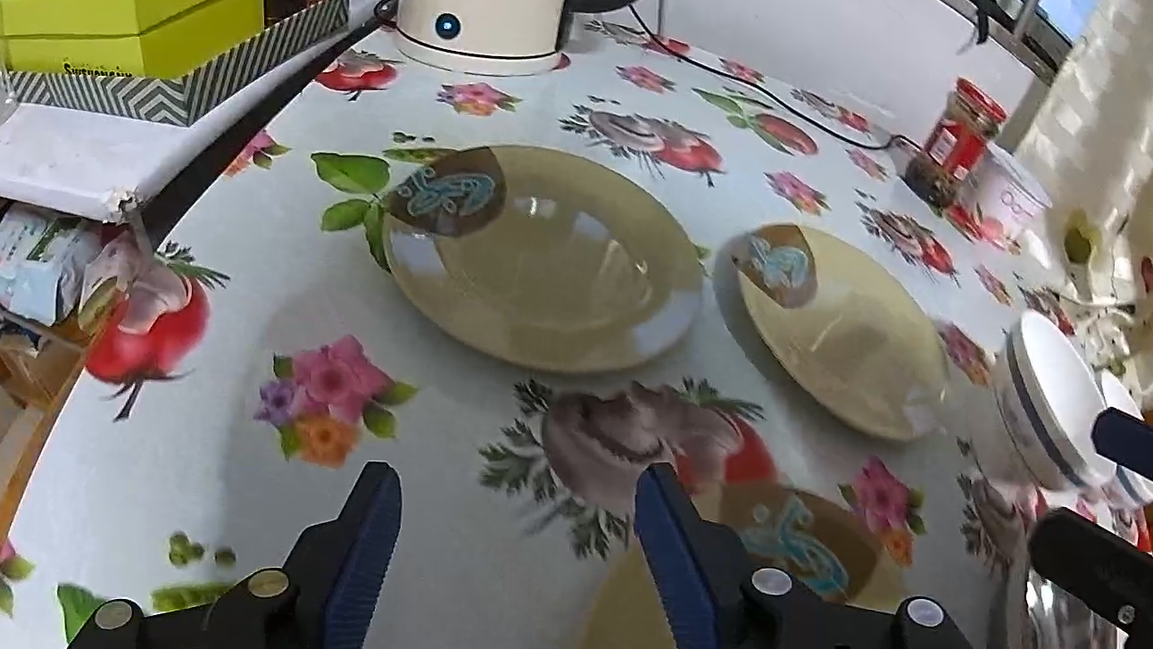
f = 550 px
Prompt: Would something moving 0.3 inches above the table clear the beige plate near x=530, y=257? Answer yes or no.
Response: No

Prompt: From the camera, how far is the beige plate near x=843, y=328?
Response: 11 inches

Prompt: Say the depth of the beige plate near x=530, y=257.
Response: 10 inches

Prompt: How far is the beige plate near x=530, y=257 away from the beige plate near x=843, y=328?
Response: 7 inches

